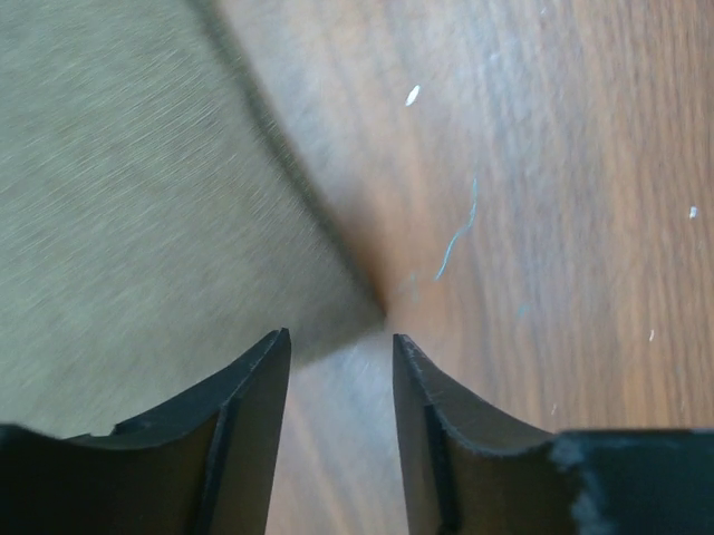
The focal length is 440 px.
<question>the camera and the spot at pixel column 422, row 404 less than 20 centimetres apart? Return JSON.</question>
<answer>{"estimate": true}</answer>
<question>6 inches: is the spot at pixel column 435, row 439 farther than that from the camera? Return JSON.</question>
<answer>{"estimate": false}</answer>
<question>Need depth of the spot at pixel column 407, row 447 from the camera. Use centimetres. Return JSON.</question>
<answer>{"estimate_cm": 10.2}</answer>
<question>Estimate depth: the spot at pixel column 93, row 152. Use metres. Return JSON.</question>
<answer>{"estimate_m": 0.167}</answer>
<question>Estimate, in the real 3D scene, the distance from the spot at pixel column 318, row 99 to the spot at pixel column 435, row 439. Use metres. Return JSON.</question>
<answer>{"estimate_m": 0.129}</answer>
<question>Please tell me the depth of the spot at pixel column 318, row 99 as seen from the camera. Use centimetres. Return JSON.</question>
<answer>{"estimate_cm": 15.8}</answer>
